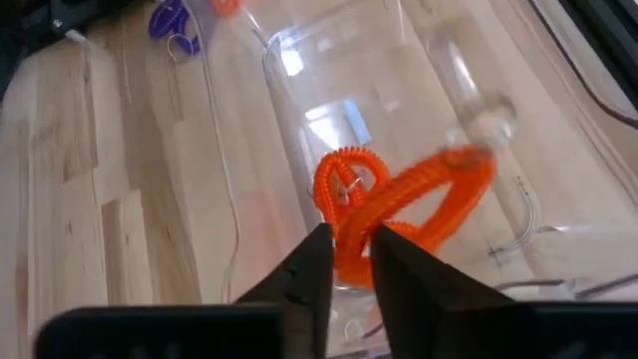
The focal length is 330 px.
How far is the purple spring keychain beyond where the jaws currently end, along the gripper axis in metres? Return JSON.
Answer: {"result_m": 0.264}
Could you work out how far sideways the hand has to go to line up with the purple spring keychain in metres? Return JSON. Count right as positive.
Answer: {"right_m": -0.162}
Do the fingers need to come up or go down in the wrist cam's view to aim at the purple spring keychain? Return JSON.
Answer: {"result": "up"}
